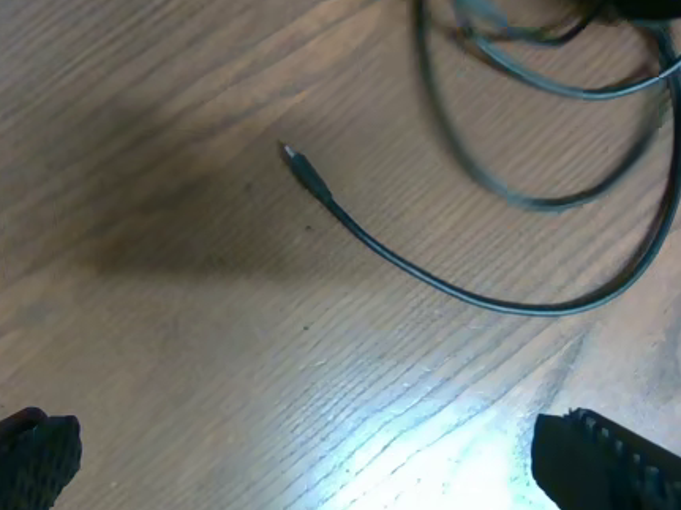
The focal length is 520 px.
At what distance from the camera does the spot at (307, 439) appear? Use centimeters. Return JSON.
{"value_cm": 24.0}
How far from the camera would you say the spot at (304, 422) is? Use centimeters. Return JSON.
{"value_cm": 24.1}
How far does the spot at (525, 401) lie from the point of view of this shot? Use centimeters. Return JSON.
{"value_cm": 25.0}
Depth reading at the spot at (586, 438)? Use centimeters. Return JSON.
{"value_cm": 8.9}
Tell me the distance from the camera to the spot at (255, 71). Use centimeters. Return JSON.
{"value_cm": 26.0}
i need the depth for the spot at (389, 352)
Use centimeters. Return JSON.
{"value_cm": 24.8}
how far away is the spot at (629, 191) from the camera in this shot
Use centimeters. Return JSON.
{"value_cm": 26.6}
